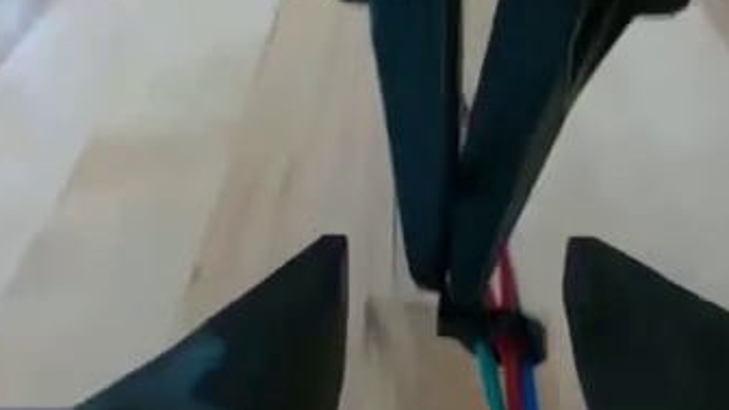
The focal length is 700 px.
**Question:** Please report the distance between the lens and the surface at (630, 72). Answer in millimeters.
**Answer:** approx. 257 millimeters

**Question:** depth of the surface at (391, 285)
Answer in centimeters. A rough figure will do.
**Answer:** approx. 19 centimeters

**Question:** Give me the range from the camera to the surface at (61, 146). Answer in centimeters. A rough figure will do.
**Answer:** approx. 22 centimeters

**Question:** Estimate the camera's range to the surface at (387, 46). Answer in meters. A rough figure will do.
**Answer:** approx. 0.10 meters

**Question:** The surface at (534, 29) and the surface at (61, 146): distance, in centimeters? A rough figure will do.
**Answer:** approx. 17 centimeters

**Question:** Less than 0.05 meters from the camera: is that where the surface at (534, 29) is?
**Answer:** no

